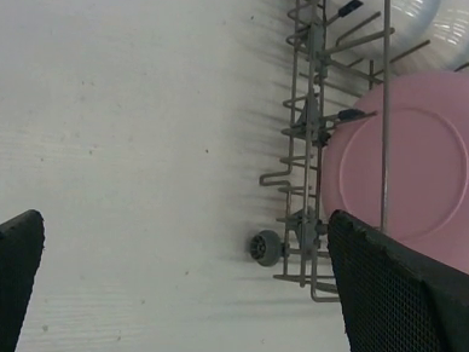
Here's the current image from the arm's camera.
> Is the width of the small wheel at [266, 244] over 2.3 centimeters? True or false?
true
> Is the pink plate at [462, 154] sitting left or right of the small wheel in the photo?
right
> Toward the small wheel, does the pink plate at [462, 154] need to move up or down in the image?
down
